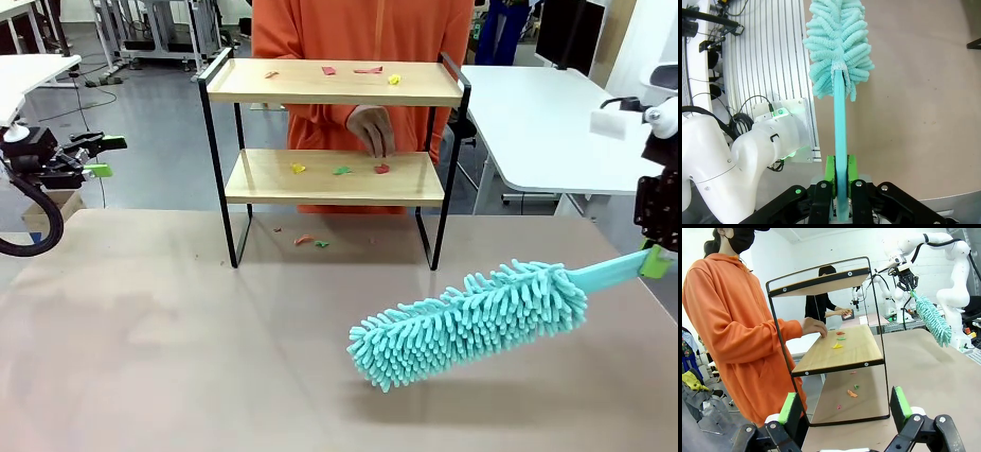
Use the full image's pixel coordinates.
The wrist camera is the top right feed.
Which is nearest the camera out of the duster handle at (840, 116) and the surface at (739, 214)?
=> The duster handle at (840, 116)
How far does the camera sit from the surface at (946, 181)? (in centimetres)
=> 36 centimetres
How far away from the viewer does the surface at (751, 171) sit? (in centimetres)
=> 34 centimetres
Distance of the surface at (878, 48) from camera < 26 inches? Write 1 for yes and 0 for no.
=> 1
